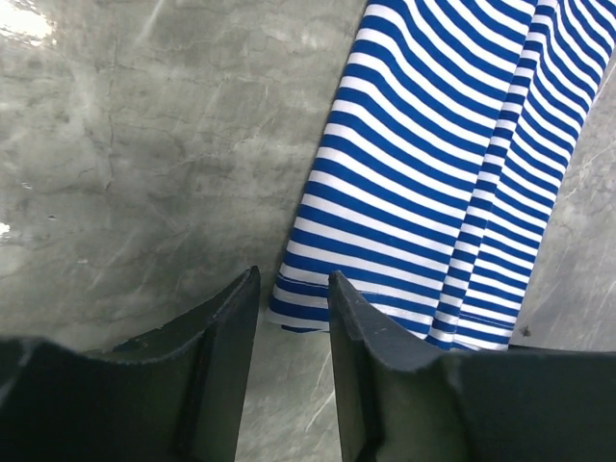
### From where this photo was taken, how far away is pixel x=156, y=129 in m? Round it.
Somewhere near 0.12 metres.

### What depth does the camera see pixel x=128, y=67 at in m? Round it.
It's roughly 0.11 metres from the lens.

### Estimate depth: pixel x=359, y=44. (Unit: m) Round it.
Somewhere near 0.15 metres.

### How far off is pixel x=328, y=423 from whoever took this picture in m? Round it.
0.20 metres.

### Give the depth of pixel x=151, y=338 relative to the camera. (Unit: m) Round it.
Pixel x=151, y=338 sits about 0.08 metres away.

### What is the true 3D distance from pixel x=328, y=423 to pixel x=128, y=67 in m? Round it.
Close to 0.19 metres.

### How far into the scene is pixel x=508, y=320, counting from the camera in m? Round it.
It's about 0.25 metres away.

